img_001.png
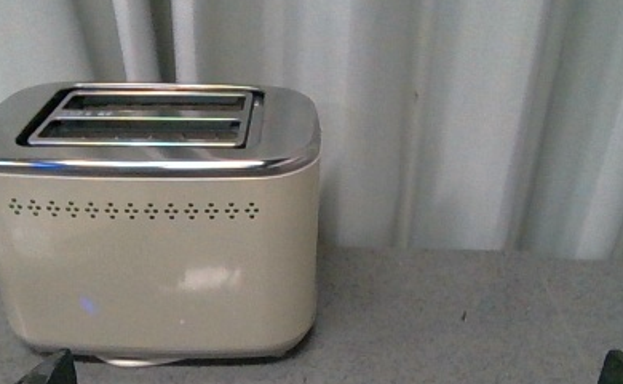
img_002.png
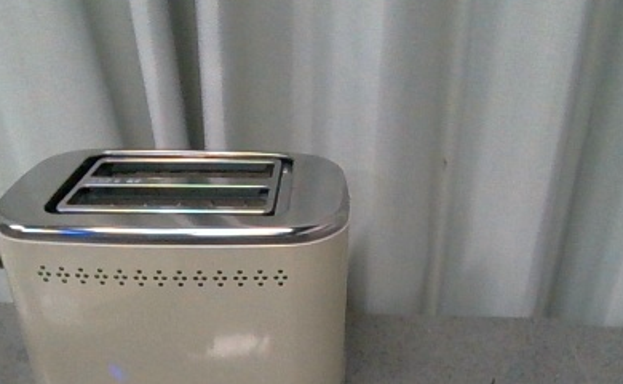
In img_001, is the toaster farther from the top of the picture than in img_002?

no

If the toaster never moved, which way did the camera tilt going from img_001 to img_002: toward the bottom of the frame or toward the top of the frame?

toward the top of the frame

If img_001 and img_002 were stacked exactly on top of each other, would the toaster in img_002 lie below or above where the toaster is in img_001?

below

